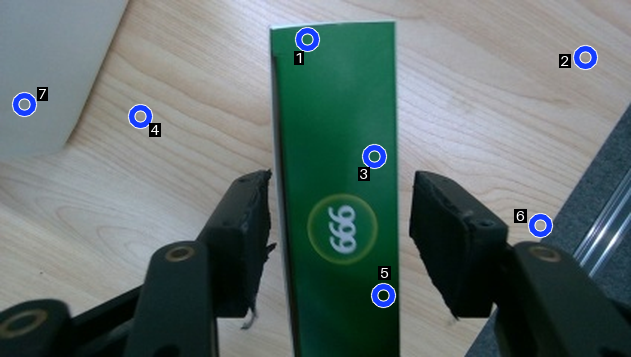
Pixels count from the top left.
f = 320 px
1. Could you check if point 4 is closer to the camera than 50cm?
Yes.
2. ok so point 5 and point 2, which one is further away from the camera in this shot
Point 2.
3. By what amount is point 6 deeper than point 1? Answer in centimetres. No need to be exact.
Roughly 15cm.
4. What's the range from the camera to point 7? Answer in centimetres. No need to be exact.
Roughly 16cm.
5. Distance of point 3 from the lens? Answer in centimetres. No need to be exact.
Roughly 8cm.
